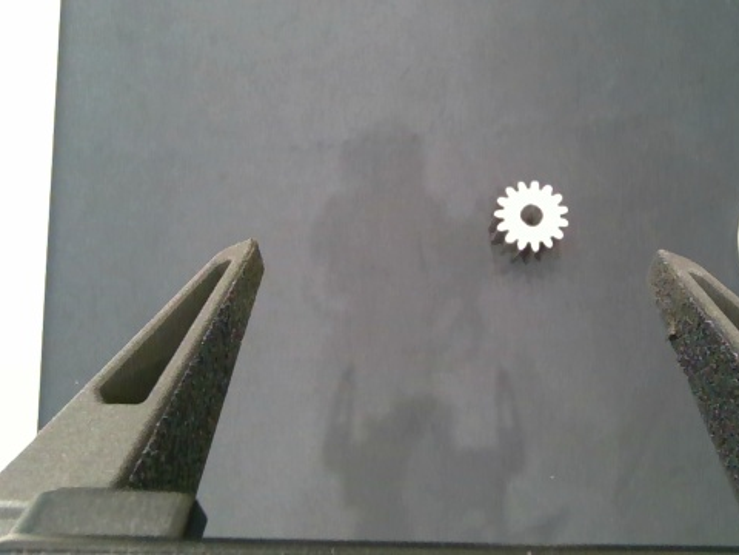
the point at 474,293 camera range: 14.0 inches
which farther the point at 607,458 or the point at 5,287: the point at 5,287
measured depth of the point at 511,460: 13.1 inches
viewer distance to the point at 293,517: 13.3 inches
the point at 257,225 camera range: 15.0 inches
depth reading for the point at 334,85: 15.7 inches
